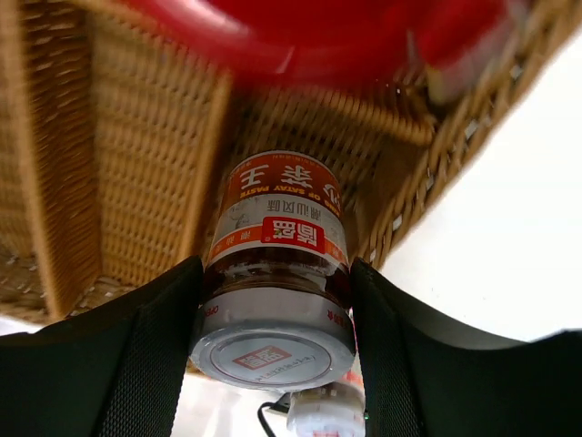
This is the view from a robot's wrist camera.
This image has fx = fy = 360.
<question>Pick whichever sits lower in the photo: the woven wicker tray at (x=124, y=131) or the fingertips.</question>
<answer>the fingertips</answer>
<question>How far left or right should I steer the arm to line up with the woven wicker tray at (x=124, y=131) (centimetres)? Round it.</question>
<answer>left by 10</answer>
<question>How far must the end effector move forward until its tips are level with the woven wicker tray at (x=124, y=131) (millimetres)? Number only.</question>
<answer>100</answer>
